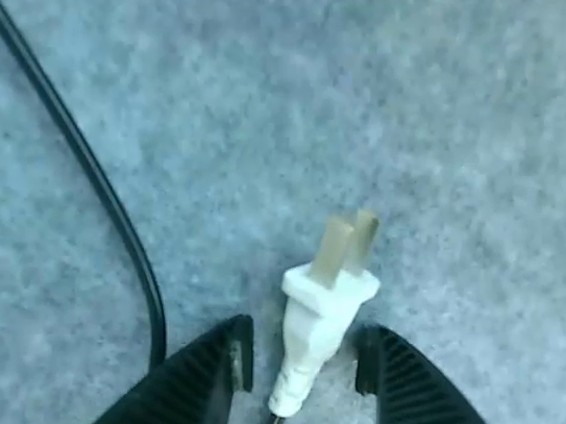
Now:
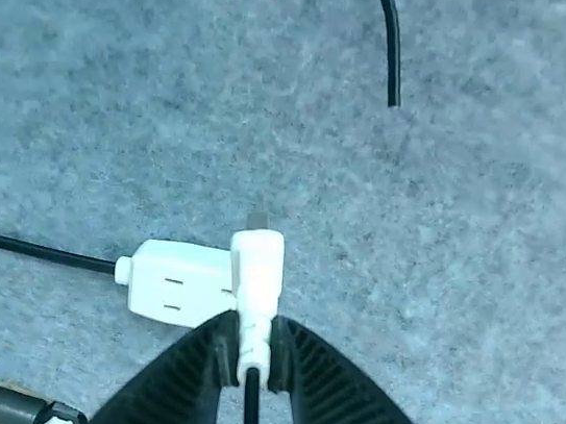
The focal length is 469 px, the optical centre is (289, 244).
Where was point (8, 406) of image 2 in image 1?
out of view
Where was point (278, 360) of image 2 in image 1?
on the gripper
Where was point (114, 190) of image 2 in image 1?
out of view
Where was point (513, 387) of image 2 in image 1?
out of view
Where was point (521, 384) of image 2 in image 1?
out of view
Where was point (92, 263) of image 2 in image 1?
out of view
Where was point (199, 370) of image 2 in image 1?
on the gripper
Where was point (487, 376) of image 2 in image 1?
out of view
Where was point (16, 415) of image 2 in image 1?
out of view
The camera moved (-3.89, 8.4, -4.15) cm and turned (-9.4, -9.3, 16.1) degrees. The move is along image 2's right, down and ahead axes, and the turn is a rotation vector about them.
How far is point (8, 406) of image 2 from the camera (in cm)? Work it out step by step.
In image 1: out of view, so can't triangulate
Depth by eye ≈ 22.4 cm
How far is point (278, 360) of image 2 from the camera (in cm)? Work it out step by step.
In image 1: it moves with the camera, so can't triangulate
Depth by eye ≈ 11.7 cm
